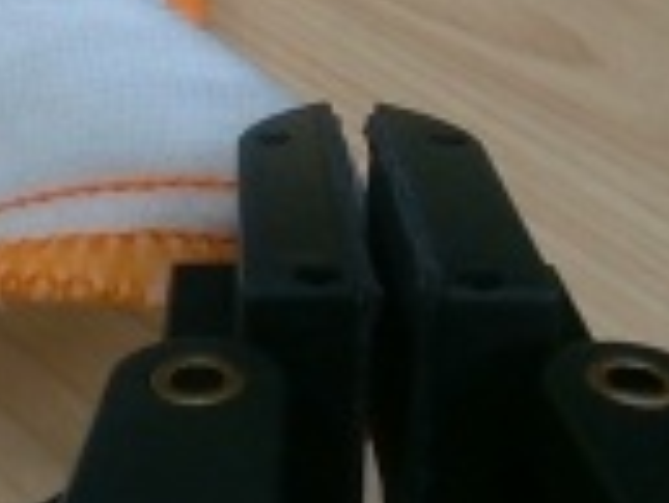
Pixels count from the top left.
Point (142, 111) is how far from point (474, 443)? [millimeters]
73 mm
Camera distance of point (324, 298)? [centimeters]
7.9 cm
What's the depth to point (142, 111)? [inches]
5.5 in
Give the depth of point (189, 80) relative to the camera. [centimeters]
14.3 cm
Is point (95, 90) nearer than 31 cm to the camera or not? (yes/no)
Yes
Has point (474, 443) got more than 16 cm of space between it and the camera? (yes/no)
No
